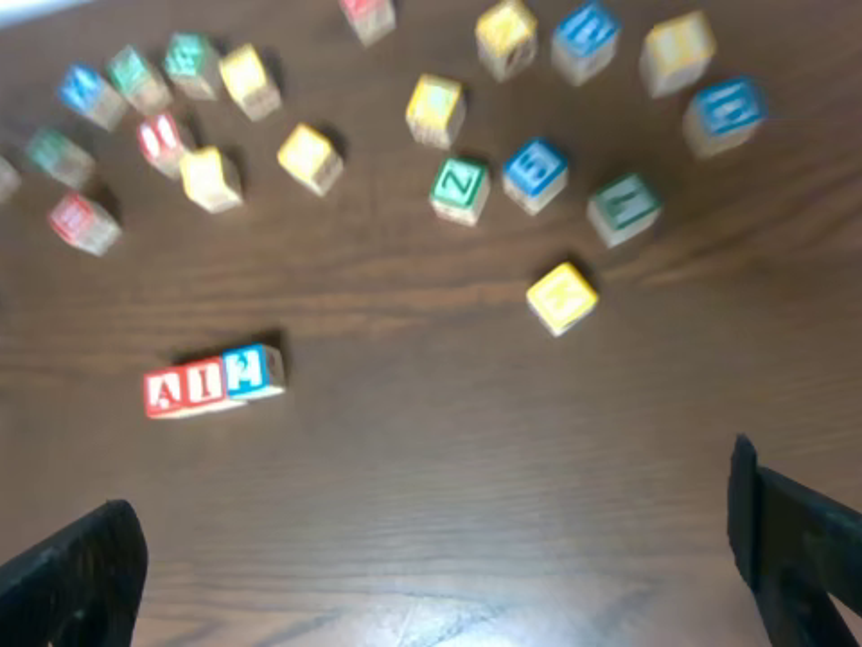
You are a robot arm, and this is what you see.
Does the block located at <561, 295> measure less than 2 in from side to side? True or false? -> true
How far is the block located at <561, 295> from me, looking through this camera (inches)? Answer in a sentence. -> The camera is separated from the block located at <561, 295> by 13.9 in.
